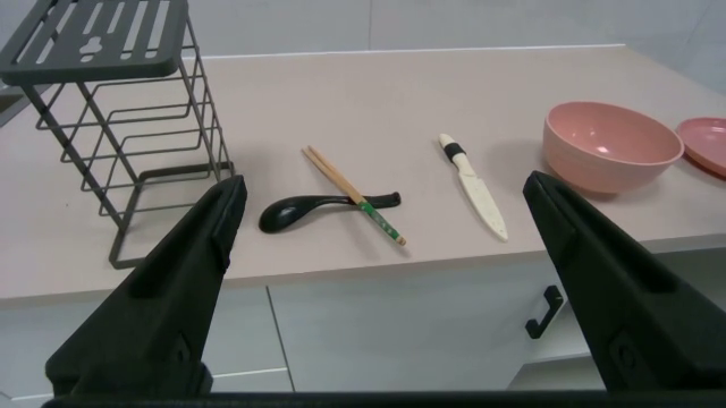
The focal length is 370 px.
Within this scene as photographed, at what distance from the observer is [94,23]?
0.991 feet

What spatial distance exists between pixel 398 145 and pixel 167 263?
47.9 cm

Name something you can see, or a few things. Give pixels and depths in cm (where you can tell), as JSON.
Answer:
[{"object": "rack", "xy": [119, 125]}, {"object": "spoon", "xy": [288, 212], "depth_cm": 40.6}]

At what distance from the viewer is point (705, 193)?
46.9cm

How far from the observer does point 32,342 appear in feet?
1.373

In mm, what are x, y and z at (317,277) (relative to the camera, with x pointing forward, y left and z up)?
(375, 45, -71)

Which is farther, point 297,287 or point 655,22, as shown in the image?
point 655,22

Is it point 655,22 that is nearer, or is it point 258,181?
point 258,181

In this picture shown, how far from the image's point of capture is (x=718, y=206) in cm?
45.0

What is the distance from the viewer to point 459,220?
0.428m

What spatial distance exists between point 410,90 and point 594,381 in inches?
33.04

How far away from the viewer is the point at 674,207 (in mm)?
447

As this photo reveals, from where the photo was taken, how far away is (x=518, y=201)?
1.486ft

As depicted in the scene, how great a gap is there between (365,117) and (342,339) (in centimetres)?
34.6

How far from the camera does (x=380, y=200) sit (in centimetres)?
44.0

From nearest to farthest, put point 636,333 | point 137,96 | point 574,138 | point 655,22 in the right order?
1. point 636,333
2. point 574,138
3. point 137,96
4. point 655,22

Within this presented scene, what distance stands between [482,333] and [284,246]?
0.327 metres

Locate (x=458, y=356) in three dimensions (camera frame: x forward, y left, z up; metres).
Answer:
(0.581, -0.154, -0.236)
